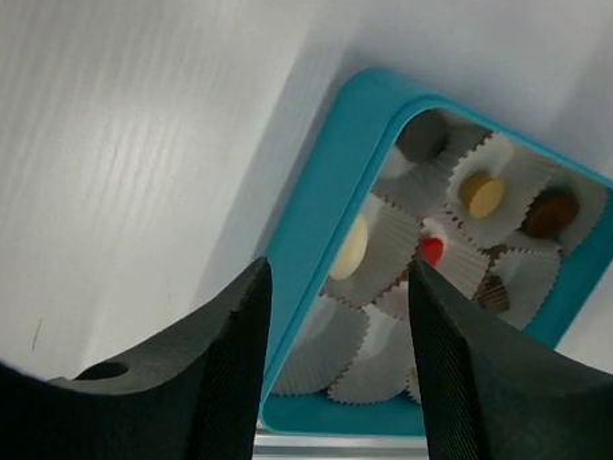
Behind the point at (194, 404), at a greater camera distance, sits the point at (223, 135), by 17.5 cm.
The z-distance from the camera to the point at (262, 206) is 27.6 cm.
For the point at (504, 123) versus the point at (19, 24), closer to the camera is the point at (19, 24).
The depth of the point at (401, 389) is 33.6 cm.
